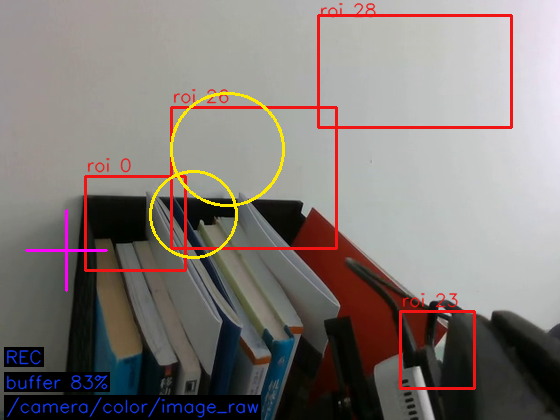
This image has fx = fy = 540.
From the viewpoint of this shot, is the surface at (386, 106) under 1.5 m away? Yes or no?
yes
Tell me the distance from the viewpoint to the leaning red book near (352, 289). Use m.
0.513 m
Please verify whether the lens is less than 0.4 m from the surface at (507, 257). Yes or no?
no
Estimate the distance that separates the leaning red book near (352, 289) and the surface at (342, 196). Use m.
0.160 m
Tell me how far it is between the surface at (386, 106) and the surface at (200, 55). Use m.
0.222 m
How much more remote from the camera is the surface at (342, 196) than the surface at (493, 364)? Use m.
0.555 m
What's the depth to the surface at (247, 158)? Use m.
0.567 m
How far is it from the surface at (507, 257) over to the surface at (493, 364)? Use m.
0.807 m
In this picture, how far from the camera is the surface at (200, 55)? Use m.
0.495 m
